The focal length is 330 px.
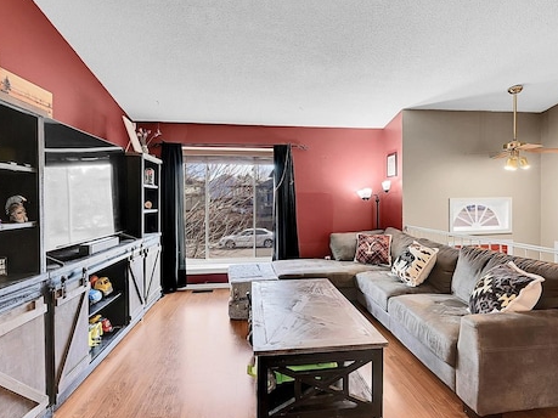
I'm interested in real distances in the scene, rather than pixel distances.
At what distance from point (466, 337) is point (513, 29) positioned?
2602 mm

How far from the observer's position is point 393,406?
2173 millimetres

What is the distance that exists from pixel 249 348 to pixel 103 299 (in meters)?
1.45

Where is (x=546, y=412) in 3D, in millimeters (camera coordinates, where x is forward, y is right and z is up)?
(2049, 1710, -1298)

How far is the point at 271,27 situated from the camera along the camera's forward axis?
2771 mm

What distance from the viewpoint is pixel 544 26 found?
271 cm

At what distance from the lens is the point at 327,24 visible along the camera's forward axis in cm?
271

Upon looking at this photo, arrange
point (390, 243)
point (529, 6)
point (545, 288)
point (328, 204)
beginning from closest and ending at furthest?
point (545, 288)
point (529, 6)
point (390, 243)
point (328, 204)

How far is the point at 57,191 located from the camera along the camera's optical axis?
2527 mm

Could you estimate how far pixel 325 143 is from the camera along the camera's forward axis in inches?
207

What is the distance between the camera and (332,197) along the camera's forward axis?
5283mm

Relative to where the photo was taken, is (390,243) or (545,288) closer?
(545,288)

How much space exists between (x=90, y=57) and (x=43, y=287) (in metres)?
2.34

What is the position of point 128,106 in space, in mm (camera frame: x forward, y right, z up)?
(4480, -1987, 1367)

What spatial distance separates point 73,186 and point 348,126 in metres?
3.87

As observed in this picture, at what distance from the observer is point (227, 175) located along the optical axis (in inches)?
209

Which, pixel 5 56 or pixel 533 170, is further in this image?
pixel 533 170

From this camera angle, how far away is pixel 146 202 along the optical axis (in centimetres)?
461

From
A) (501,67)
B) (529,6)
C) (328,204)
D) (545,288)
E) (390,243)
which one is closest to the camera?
(545,288)

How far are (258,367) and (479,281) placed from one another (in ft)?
5.89

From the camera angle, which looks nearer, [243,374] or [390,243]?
[243,374]

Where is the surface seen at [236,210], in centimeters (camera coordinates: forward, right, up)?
(534, -67, -3)

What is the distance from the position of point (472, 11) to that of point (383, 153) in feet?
9.34
